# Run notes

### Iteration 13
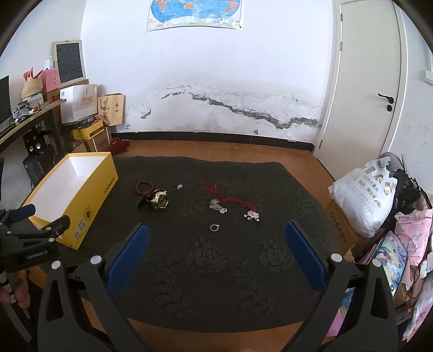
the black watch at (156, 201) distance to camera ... 15.9 inches
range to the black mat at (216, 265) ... 12.4 inches
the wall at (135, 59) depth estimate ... 47.7 inches

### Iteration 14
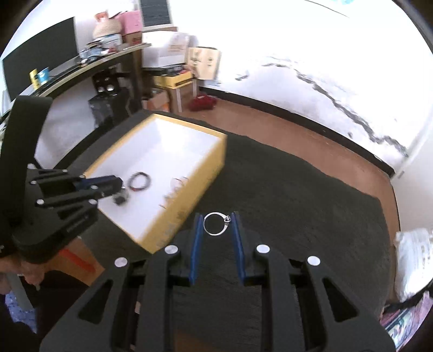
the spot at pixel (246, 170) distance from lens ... 18.4 inches
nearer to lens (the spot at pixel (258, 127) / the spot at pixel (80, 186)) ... the spot at pixel (80, 186)
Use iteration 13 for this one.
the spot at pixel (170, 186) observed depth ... 19.9 inches
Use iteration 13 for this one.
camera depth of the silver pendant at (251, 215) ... 16.9 inches
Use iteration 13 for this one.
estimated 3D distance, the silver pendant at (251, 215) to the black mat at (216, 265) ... 6.7 inches
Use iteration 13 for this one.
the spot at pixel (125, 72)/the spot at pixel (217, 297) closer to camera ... the spot at pixel (217, 297)
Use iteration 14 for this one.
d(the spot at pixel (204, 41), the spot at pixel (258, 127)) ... 42.3 inches
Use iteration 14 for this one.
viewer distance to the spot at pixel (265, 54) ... 44.6 inches
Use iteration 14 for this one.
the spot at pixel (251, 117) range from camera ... 58.6 inches
